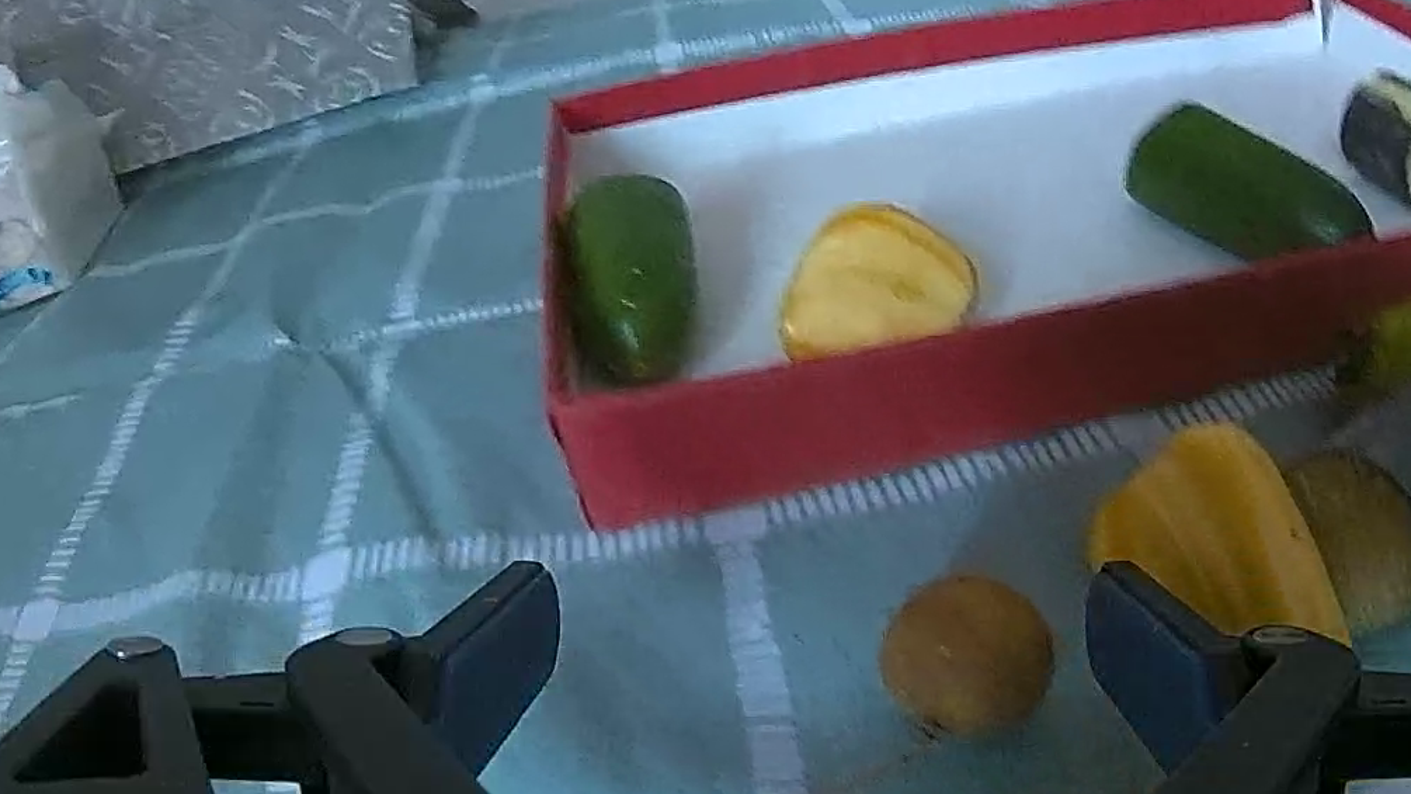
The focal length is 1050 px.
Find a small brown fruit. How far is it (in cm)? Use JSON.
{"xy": [966, 654], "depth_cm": 15.4}
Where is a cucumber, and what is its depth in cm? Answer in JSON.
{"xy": [1244, 183], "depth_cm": 26.5}
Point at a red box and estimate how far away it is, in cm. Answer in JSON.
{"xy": [977, 398], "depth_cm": 21.4}
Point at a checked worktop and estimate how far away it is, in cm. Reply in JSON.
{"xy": [205, 461], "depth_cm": 24.5}
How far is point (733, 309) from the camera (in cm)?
28.0
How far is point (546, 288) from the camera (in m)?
0.230
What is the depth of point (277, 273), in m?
0.338
